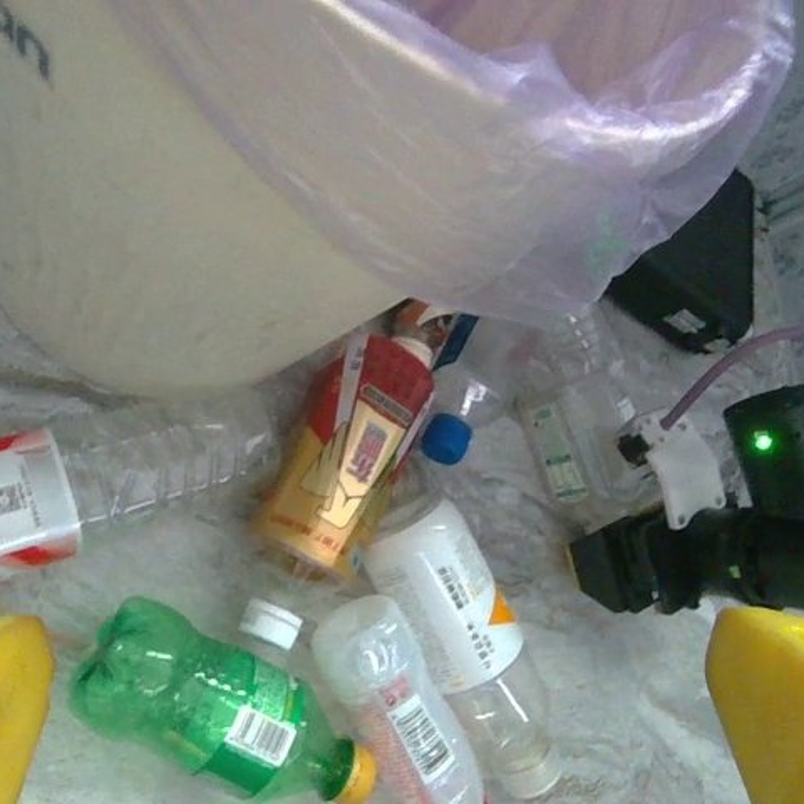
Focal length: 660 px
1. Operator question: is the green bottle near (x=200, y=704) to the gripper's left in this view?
Yes.
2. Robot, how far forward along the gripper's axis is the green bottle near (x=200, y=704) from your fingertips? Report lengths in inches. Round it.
Looks like 6 in.
